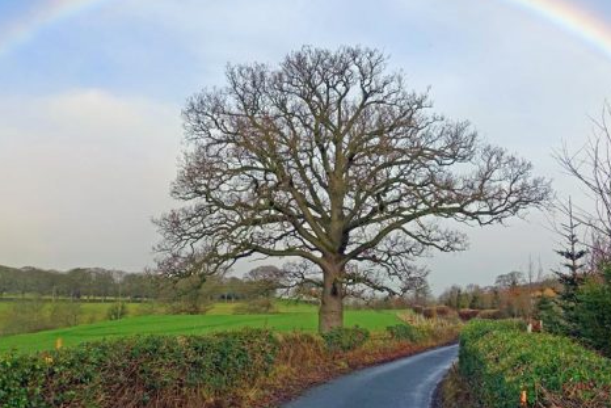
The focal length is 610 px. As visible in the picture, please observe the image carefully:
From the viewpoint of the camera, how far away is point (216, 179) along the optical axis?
80.1ft

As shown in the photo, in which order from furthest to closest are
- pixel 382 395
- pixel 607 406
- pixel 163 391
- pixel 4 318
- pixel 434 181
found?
pixel 4 318 > pixel 434 181 > pixel 382 395 > pixel 163 391 > pixel 607 406

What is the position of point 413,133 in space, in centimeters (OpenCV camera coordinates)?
(459, -301, 2568)

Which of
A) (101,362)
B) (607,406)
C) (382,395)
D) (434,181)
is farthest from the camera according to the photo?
(434,181)

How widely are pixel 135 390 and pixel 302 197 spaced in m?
17.7

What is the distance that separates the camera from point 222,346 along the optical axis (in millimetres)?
12714

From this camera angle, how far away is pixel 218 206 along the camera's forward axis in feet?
81.1

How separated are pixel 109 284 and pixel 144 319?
9.52 meters

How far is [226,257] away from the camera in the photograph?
2469 centimetres

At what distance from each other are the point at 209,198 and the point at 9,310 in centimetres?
4175

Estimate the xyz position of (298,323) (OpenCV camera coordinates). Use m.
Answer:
(-0.56, 9.07, 46.83)

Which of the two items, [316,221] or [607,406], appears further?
[316,221]

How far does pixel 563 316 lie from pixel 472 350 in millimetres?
7601

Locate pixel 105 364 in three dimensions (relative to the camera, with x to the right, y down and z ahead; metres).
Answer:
(-2.66, 2.12, 8.17)

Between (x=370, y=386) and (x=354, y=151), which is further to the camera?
(x=354, y=151)

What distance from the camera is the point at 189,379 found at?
1073 cm

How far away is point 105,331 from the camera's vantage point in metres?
44.2

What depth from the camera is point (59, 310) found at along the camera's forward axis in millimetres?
57386

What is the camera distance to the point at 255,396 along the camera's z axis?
13.7 m

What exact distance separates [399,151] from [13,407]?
2027 centimetres

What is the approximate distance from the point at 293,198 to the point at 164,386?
16.7 metres

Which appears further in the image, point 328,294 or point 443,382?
point 328,294

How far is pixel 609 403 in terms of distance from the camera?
444cm
